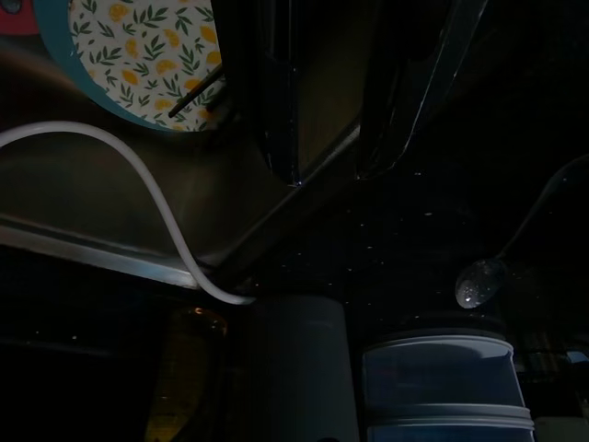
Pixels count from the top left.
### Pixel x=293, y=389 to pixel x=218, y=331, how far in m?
0.156

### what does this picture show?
a dark view of a sink and counter with a lemon-print plate, a spoon, a white hose or cable and some containers.

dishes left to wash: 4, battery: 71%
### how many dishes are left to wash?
there are 4 dishes left to wash.

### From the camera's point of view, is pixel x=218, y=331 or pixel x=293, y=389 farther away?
pixel x=218, y=331

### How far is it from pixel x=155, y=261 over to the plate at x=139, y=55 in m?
0.220

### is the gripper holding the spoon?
no, it isn't

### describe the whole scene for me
it's a dimly lit kitchen sink area seen from above, with a lemon-patterned plate with a teal rim in the metal sink and a white hose or cable curving over the edge. a spoon lies on the dark speckled counter, near some stacked clear containers and a dark cylinder. black gripper fingers reach in from the top.

